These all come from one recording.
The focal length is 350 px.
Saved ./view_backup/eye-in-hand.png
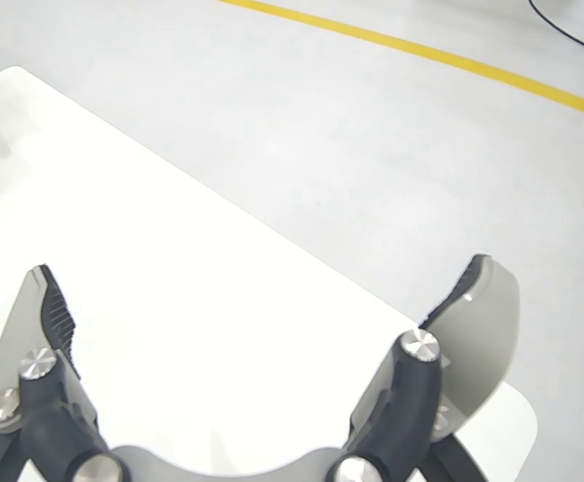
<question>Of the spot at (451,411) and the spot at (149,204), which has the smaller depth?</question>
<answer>the spot at (451,411)</answer>
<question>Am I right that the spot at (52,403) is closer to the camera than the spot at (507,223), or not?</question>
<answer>yes</answer>
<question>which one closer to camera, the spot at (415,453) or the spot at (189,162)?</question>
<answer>the spot at (415,453)</answer>
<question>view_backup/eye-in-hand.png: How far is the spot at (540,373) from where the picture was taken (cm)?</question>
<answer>approx. 90.5 cm</answer>
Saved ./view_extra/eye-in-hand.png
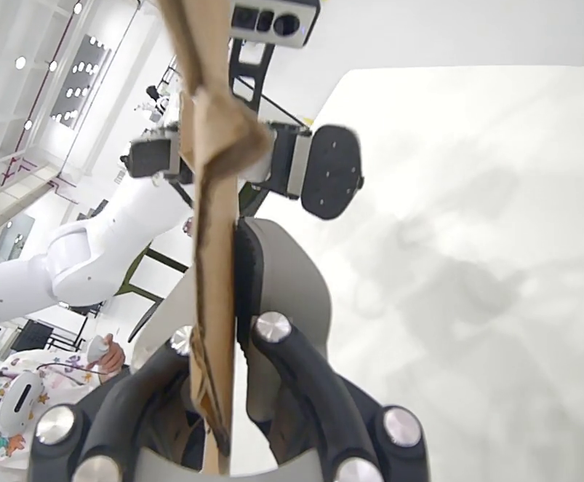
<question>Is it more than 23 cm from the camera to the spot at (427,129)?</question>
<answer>yes</answer>
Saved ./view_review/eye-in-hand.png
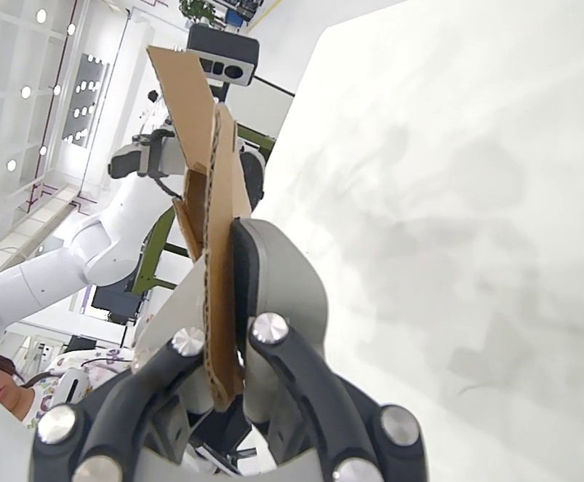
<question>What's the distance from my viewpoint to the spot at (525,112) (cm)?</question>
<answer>approx. 25.8 cm</answer>
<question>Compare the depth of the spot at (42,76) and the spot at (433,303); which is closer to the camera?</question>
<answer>the spot at (433,303)</answer>
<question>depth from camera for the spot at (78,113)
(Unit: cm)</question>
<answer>approx. 540.6 cm</answer>
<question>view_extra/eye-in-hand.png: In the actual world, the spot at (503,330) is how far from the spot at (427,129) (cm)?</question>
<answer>approx. 25.0 cm</answer>
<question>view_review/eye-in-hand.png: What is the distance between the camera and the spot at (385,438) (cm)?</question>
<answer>approx. 6.8 cm</answer>
